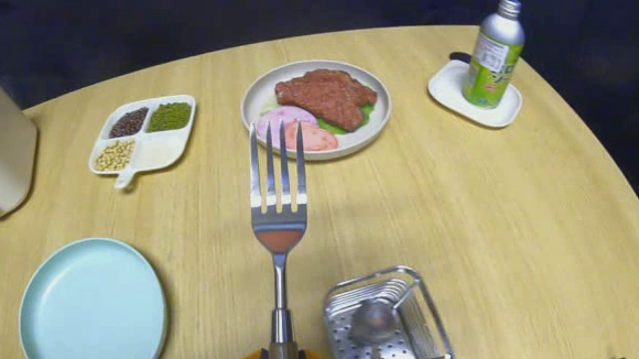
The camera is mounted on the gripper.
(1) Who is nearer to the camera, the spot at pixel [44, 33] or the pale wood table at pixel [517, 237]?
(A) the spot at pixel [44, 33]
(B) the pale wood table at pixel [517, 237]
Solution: B
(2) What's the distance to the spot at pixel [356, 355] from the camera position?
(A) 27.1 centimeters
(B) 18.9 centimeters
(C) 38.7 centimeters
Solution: A
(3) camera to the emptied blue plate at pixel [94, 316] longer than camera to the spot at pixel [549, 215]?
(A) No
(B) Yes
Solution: A
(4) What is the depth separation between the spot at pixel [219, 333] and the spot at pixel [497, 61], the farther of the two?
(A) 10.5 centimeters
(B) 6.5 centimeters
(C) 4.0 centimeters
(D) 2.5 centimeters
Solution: A
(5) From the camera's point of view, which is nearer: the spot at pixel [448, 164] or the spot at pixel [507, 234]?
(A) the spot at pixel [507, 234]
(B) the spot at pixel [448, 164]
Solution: A
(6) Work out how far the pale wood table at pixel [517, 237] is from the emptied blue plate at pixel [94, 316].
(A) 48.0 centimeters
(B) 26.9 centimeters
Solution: A
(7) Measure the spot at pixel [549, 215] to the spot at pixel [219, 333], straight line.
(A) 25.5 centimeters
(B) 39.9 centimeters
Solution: B
